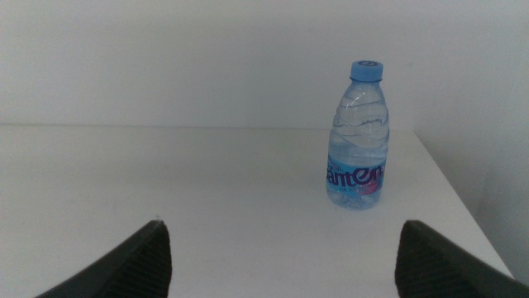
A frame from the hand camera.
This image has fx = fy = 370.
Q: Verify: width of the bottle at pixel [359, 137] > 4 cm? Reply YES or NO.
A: YES
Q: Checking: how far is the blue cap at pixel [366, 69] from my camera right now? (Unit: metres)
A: From where the picture was taken, the blue cap at pixel [366, 69] is about 0.379 m away.
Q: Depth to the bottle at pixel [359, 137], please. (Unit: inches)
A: In this image, the depth of the bottle at pixel [359, 137] is roughly 16.0 in.
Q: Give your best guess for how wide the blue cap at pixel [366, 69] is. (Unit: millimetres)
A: Measured across, the blue cap at pixel [366, 69] comes to 31 mm.
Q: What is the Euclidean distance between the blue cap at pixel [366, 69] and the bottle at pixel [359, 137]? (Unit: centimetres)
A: The straight-line distance between the blue cap at pixel [366, 69] and the bottle at pixel [359, 137] is 7.3 cm.
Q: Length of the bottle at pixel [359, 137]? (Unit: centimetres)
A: The longest visible dimension of the bottle at pixel [359, 137] is 17.0 cm.
